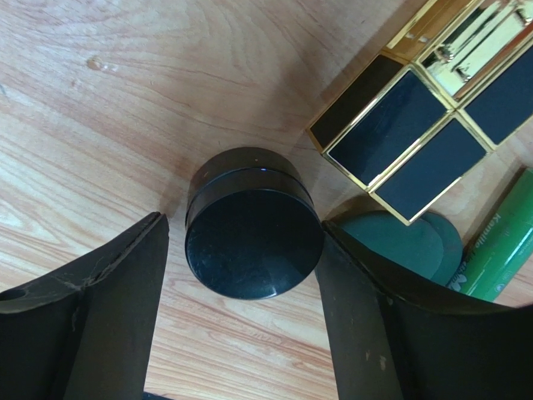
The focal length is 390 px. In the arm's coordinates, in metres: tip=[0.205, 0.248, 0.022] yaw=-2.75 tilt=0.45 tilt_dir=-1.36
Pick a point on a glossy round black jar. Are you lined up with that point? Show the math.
Glossy round black jar: at (258, 255)
Spot straight below the gripper: (240, 227)
Error right in the picture ≈ 0.004 m
Error up in the picture ≈ 0.005 m (as if seen from straight overhead; perspective puts the point's pixel below the landing spot)
Picture right, in the arm's axes = (cos(yaw), sin(yaw)) = (cos(-2.75), sin(-2.75)) = (-0.924, -0.382)
Picture up, in the arm's axes = (-sin(yaw), cos(yaw)) = (0.382, -0.924)
Move = error right * picture right + error up * picture up = 0.004 * (-0.924, -0.382) + 0.005 * (0.382, -0.924) = (-0.002, -0.006) m
New position = tip + move = (0.205, 0.248) + (-0.002, -0.006) = (0.203, 0.242) m
Distance to move = sqrt((-0.002)^2 + (-0.006)^2) = 0.006 m
Lined up (within 0.02 m)? 0.006 < 0.02, so yes
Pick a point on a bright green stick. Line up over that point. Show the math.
Bright green stick: at (517, 234)
Spot straight below the gripper: (240, 227)
Error right in the picture ≈ 0.110 m
Error up in the picture ≈ -0.005 m
Picture right, in the arm's axes = (cos(yaw), sin(yaw)) = (cos(-2.75), sin(-2.75)) = (-0.924, -0.382)
Picture up, in the arm's axes = (-sin(yaw), cos(yaw)) = (0.382, -0.924)
Move = error right * picture right + error up * picture up = 0.110 * (-0.924, -0.382) + (-0.005) * (0.382, -0.924) = (-0.104, -0.037) m
New position = tip + move = (0.205, 0.248) + (-0.104, -0.037) = (0.101, 0.211) m
Distance to move = sqrt((-0.104)^2 + (-0.037)^2) = 0.110 m
Lined up before the move (within 0.02 m)? 0.110 >= 0.02, so no
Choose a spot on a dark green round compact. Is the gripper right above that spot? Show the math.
Dark green round compact: at (404, 242)
Spot straight below the gripper: (240, 227)
Error right in the picture ≈ 0.065 m
Error up in the picture ≈ -0.007 m
Picture right, in the arm's axes = (cos(yaw), sin(yaw)) = (cos(-2.75), sin(-2.75)) = (-0.924, -0.382)
Picture up, in the arm's axes = (-sin(yaw), cos(yaw)) = (0.382, -0.924)
Move = error right * picture right + error up * picture up = 0.065 * (-0.924, -0.382) + (-0.007) * (0.382, -0.924) = (-0.063, -0.018) m
New position = tip + move = (0.205, 0.248) + (-0.063, -0.018) = (0.142, 0.230) m
Distance to move = sqrt((-0.063)^2 + (-0.018)^2) = 0.066 m
Lined up (within 0.02 m)? 0.066 >= 0.02, so no
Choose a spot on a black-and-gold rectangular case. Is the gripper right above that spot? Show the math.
Black-and-gold rectangular case: at (448, 102)
Spot straight below the gripper: (240, 227)
Error right in the picture ≈ 0.063 m
Error up in the picture ≈ 0.051 m
Picture right, in the arm's axes = (cos(yaw), sin(yaw)) = (cos(-2.75), sin(-2.75)) = (-0.924, -0.382)
Picture up, in the arm's axes = (-sin(yaw), cos(yaw)) = (0.382, -0.924)
Move = error right * picture right + error up * picture up = 0.063 * (-0.924, -0.382) + 0.051 * (0.382, -0.924) = (-0.039, -0.071) m
New position = tip + move = (0.205, 0.248) + (-0.039, -0.071) = (0.166, 0.177) m
Distance to move = sqrt((-0.039)^2 + (-0.071)^2) = 0.081 m
Lined up (within 0.02 m)? 0.081 >= 0.02, so no
